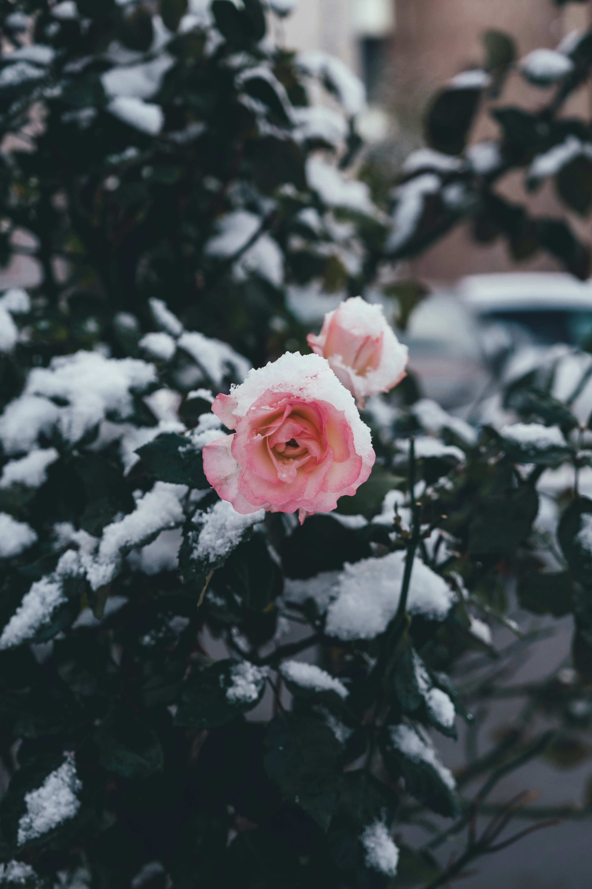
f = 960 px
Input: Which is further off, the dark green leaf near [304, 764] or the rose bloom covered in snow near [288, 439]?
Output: The dark green leaf.
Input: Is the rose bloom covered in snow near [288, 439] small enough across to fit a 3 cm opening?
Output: No.
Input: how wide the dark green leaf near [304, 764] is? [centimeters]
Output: 3.7 cm.
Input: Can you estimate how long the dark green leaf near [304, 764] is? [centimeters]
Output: 5.9 cm.
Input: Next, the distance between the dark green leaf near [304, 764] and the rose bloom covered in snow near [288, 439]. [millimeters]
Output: 174 mm.
